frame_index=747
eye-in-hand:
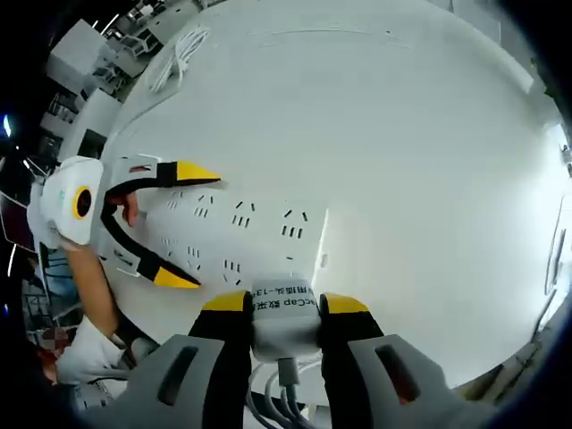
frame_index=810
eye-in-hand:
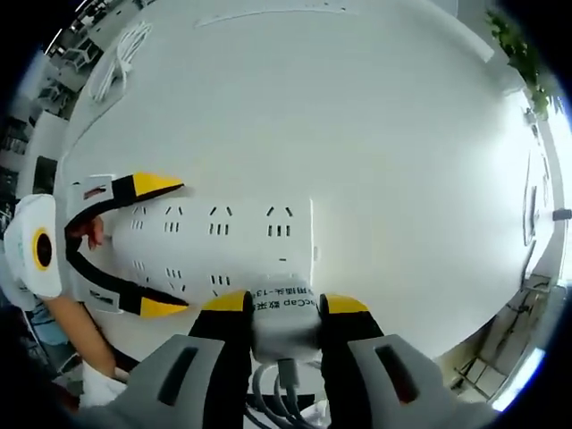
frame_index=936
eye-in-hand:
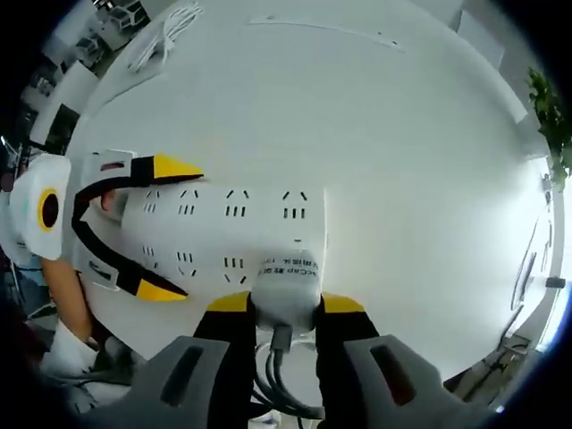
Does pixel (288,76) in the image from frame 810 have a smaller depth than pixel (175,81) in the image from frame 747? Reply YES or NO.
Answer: YES.
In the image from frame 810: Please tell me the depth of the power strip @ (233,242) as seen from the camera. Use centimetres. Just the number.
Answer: 13.6
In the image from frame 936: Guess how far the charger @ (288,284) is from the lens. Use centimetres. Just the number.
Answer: 9.3
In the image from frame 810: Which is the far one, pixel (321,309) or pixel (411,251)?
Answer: pixel (411,251)
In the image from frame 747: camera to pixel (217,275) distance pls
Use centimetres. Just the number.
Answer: 15.7
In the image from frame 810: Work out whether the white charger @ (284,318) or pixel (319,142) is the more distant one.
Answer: pixel (319,142)
